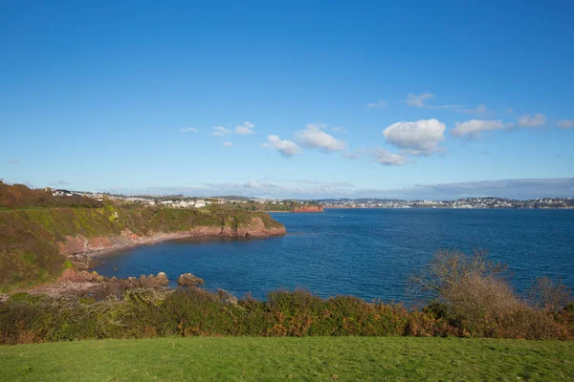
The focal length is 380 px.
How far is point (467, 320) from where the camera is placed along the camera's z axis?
18.4 m

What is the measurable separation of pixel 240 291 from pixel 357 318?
73.2 feet

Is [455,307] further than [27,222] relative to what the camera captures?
No

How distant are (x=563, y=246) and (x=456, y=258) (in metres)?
54.4

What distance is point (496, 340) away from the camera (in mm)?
16109

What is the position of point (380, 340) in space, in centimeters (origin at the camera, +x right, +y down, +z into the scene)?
(406, 652, 1644)

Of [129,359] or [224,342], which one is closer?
[129,359]

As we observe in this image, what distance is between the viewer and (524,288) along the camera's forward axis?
1407 inches

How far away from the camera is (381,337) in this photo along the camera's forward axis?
17.3 meters

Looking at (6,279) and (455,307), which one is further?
(6,279)

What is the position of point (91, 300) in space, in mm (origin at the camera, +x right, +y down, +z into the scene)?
(-13185, 7382, 25422)

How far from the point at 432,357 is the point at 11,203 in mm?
69950

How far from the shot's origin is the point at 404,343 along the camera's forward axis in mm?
15719

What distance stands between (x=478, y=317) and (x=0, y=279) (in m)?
39.6

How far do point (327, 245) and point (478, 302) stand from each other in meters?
56.8

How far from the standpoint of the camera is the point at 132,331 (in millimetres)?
18312

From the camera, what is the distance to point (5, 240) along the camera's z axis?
133 ft

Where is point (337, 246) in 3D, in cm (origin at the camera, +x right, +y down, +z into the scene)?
(976, 1088, 7331)

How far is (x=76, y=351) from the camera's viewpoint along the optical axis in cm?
1383

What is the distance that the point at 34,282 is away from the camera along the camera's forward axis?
122 ft

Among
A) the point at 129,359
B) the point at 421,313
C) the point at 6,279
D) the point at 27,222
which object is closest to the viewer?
the point at 129,359

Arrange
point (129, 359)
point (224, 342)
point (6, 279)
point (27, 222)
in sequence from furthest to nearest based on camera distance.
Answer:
point (27, 222) → point (6, 279) → point (224, 342) → point (129, 359)

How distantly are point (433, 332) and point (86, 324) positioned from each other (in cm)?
1669
